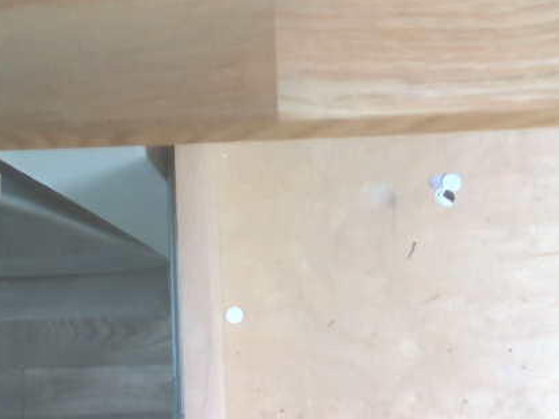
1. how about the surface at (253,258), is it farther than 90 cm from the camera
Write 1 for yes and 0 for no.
0
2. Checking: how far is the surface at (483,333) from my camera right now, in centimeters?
40.0 cm
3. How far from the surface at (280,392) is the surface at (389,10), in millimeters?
230 mm
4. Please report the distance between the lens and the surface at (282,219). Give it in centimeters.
40.2 cm
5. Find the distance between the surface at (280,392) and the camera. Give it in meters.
0.395 m
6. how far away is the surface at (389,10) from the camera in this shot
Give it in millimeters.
215 mm
